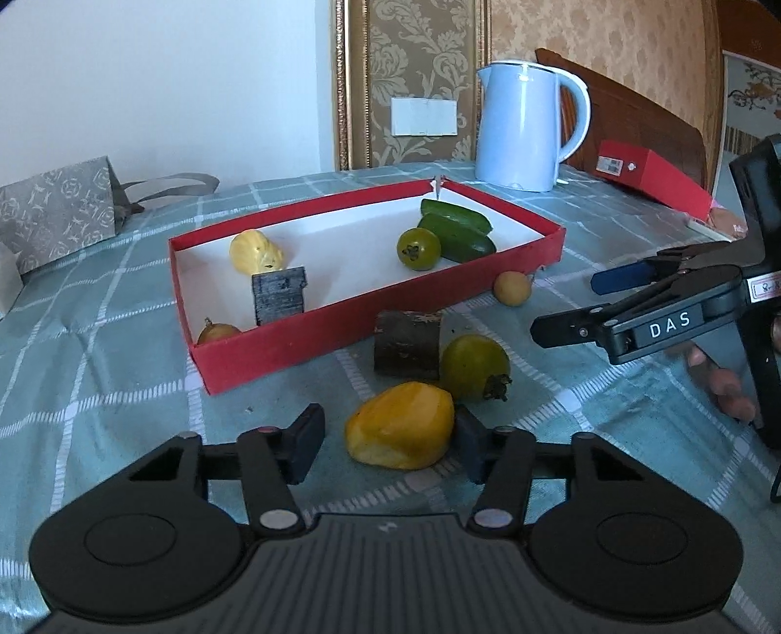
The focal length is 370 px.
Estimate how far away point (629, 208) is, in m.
0.548
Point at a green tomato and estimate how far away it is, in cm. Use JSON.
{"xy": [473, 366], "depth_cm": 16.6}
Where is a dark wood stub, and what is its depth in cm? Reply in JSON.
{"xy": [408, 348], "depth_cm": 17.9}
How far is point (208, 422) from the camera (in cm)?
16.6
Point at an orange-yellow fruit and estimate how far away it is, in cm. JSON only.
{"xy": [399, 425], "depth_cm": 13.7}
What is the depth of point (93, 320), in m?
0.236
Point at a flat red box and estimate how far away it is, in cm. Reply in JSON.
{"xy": [649, 176], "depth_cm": 58.1}
